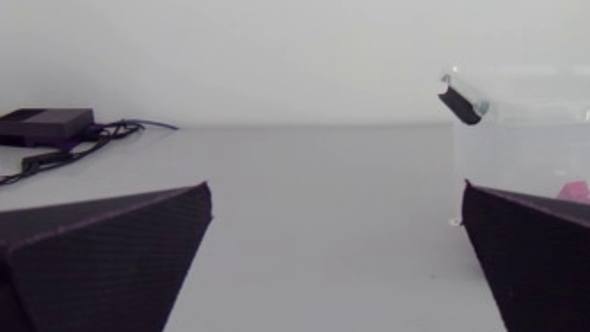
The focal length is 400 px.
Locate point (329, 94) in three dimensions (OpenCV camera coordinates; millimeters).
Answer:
(68, -140, 782)

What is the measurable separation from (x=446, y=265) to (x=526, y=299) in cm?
32.2

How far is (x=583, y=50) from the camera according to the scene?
0.690m

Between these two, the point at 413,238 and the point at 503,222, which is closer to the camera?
the point at 503,222

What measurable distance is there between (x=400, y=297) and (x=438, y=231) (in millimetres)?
121

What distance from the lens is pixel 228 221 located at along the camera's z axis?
48.3 centimetres

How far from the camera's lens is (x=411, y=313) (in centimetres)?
31.8

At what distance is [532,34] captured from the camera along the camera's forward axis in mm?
693

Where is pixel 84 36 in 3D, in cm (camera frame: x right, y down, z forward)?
(-47.8, -26.5, 77.9)

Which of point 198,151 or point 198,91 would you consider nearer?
point 198,151

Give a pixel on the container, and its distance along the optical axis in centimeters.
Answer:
(585, 121), 23.8 centimeters

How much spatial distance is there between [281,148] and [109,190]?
11.99 inches

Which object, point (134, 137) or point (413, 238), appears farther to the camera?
point (134, 137)

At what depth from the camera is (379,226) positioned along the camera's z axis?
45.2 centimetres

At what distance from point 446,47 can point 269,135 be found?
390 millimetres

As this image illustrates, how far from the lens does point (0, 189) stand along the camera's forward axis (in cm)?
54.3

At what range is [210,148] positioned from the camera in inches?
28.45

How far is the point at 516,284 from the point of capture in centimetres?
7.7
